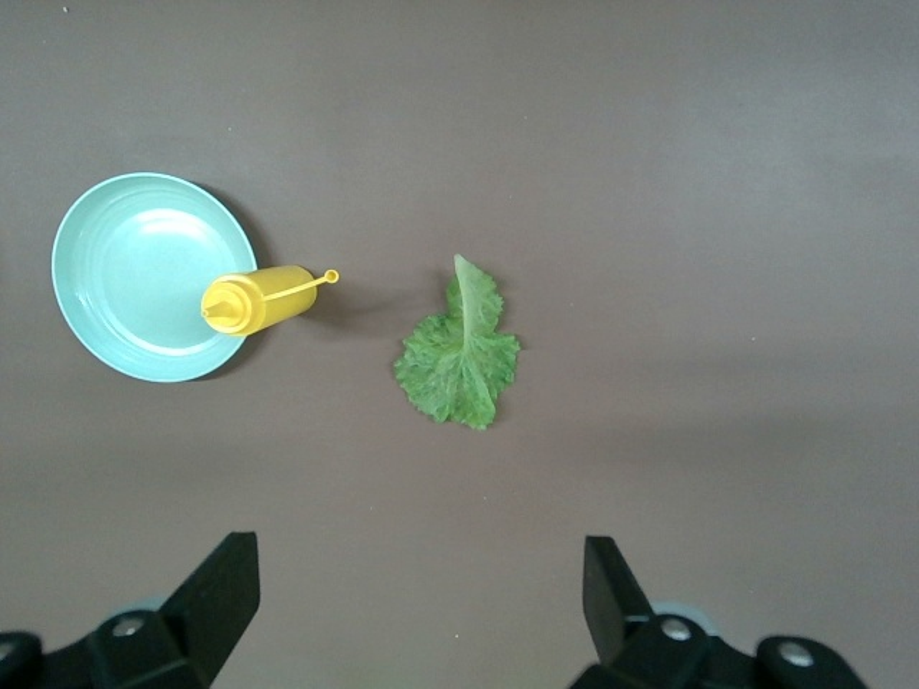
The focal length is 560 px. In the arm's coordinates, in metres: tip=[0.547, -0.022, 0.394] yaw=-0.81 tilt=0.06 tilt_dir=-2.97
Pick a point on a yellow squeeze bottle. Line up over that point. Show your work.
Yellow squeeze bottle: at (244, 302)
Going straight down, the gripper lands at: (460, 344)
Error right in the image ~ -0.151 m
Error up in the image ~ 0.054 m
Image right, in the arm's axes = (cos(yaw), sin(yaw)) = (cos(-0.81), sin(-0.81)) = (0.689, -0.724)
Image up, in the arm's axes = (-sin(yaw), cos(yaw)) = (0.724, 0.689)
Move = error right * image right + error up * image up = -0.151 * (0.689, -0.724) + 0.054 * (0.724, 0.689) = (-0.065, 0.147) m
Goal = tip + move = (0.547, -0.022) + (-0.065, 0.147) = (0.482, 0.125) m
Distance to move = sqrt((-0.065)**2 + 0.147**2) = 0.161 m
Lined up before the move (within 0.02 m)? 0.161 >= 0.02, so no
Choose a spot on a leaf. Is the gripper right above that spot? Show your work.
Leaf: at (454, 366)
Going straight down, the gripper lands at: (460, 344)
Error right in the image ~ -0.006 m
Error up in the image ~ -0.022 m
Image right, in the arm's axes = (cos(yaw), sin(yaw)) = (cos(-0.81), sin(-0.81)) = (0.689, -0.724)
Image up, in the arm's axes = (-sin(yaw), cos(yaw)) = (0.724, 0.689)
Move = error right * image right + error up * image up = -0.006 * (0.689, -0.724) + (-0.022) * (0.724, 0.689) = (-0.020, -0.011) m
Goal = tip + move = (0.547, -0.022) + (-0.020, -0.011) = (0.527, -0.033) m
Distance to move = sqrt((-0.020)**2 + (-0.011)**2) = 0.023 m
Lined up (within 0.02 m)? 0.023 >= 0.02, so no
